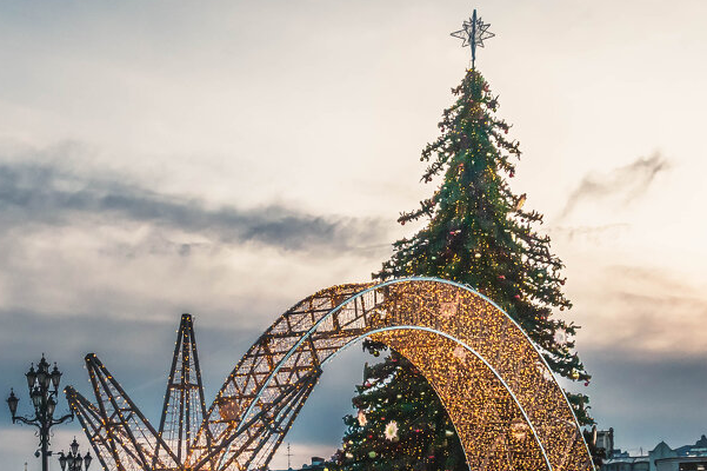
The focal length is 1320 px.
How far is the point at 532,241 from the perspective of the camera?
36589mm

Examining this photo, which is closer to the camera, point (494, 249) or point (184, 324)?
point (184, 324)

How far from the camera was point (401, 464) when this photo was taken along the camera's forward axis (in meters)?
33.6

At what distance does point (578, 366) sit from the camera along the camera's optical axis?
34955mm

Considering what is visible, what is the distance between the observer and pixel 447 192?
36.1 meters

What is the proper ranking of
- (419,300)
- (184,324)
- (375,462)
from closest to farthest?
1. (184,324)
2. (419,300)
3. (375,462)

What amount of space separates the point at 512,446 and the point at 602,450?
16.5 metres

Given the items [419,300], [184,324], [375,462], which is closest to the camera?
[184,324]

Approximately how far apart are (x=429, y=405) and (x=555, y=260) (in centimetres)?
563

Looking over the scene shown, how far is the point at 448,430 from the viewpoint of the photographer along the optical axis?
109ft

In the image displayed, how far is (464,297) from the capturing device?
20910mm

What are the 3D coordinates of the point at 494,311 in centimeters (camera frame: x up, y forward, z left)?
(-122, 2133, -223)

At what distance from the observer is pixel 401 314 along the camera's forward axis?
19460mm

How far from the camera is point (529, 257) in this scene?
3640cm

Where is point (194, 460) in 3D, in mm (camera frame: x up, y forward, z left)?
(-2744, 15910, 1925)

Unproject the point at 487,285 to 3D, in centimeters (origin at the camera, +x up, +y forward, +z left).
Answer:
(-131, 3465, -344)

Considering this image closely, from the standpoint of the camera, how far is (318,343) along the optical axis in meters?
17.2

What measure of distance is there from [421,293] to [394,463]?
47.6 feet

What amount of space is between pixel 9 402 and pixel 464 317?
13.8 m

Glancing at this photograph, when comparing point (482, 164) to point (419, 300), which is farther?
point (482, 164)

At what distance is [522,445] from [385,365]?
1272cm

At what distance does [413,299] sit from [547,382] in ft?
10.8
